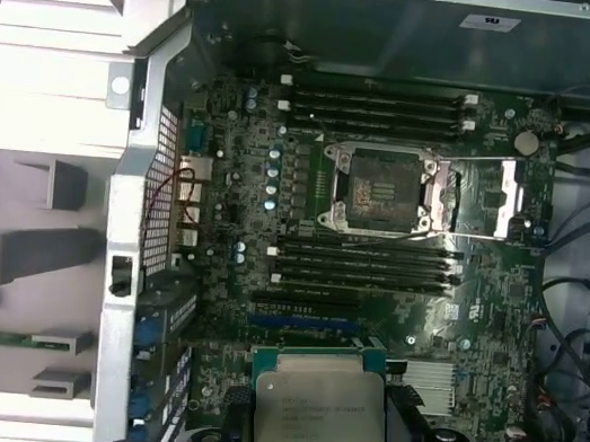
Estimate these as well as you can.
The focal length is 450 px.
Operator: distance camera the cpu at 318,424
Robot: 14.1 cm
Operator: Could you estimate how far the socket at 378,187 is from the camera?
Robot: 36.9 cm
Operator: Estimate the true distance between the cpu at 318,424 and the point at 322,60.
Robot: 28.5 cm
Operator: Depth estimate for the motherboard at 496,294, please.
Robot: 37.5 cm
